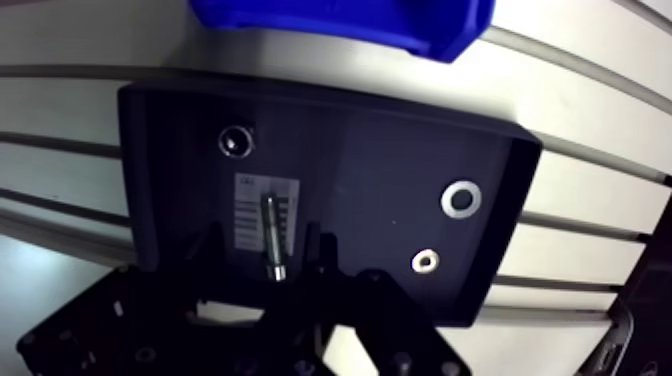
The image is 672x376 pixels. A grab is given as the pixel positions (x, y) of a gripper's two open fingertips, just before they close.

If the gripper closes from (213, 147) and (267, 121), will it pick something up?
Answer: Yes

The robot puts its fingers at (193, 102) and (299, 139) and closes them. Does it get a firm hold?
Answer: No

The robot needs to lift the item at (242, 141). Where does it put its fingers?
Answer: [[192, 142], [291, 132]]

